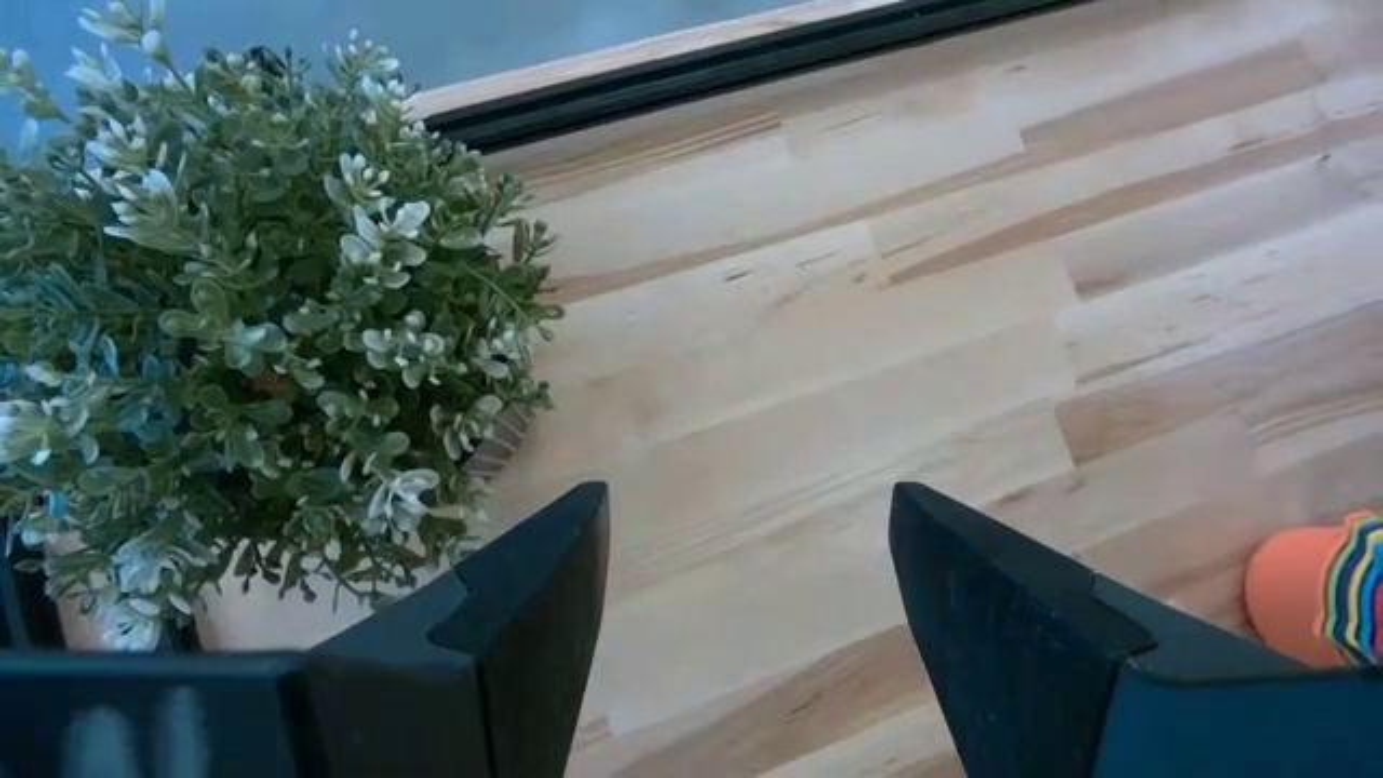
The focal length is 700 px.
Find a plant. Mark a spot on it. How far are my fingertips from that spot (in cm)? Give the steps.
Where the fingertips would meet: at (761, 516), depth ~ 11.0 cm
Plant: at (275, 271), depth ~ 16.1 cm
Ahead = object depth - fingertip depth = 16.1 - 11.0 = 5.1 cm
Right of the fingertips ~ -10.8 cm
Down from the fingertips ~ -4.8 cm
Straight-line distance = sqrt(ahead**2 + right**2 + down**2) = sqrt(5.1**2 + (-10.8)**2 + (-4.8)**2) = 12.9 cm
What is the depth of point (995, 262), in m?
0.42
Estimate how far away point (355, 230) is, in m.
0.17
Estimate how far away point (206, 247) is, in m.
0.15
